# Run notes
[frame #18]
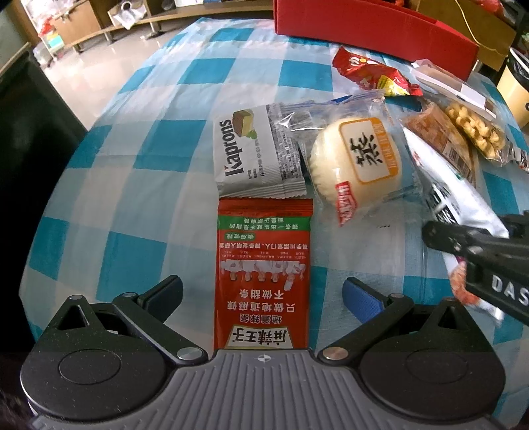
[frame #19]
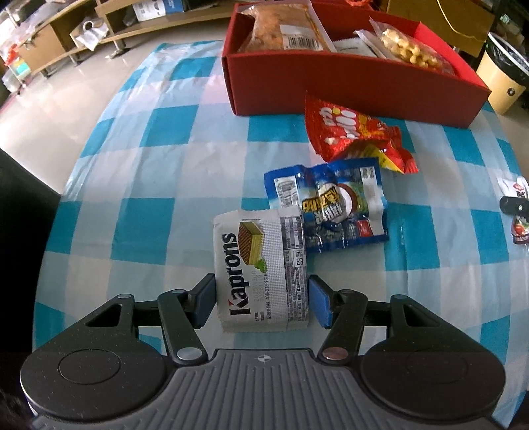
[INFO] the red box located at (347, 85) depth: 18.7 cm
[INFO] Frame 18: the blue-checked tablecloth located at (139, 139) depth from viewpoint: 20.0 cm
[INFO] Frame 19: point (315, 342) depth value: 15.5 cm
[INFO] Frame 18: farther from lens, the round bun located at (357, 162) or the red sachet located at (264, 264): the red sachet
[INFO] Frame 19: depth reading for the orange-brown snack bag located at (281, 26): 18.3 cm
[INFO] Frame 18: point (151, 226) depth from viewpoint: 16.9 cm
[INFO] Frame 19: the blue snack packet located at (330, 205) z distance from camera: 16.9 cm
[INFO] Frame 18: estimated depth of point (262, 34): 27.3 cm
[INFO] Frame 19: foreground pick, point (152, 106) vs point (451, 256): point (451, 256)
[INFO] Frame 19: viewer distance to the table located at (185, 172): 20.3 cm
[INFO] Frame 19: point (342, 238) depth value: 16.9 cm
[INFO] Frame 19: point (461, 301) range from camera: 15.4 cm
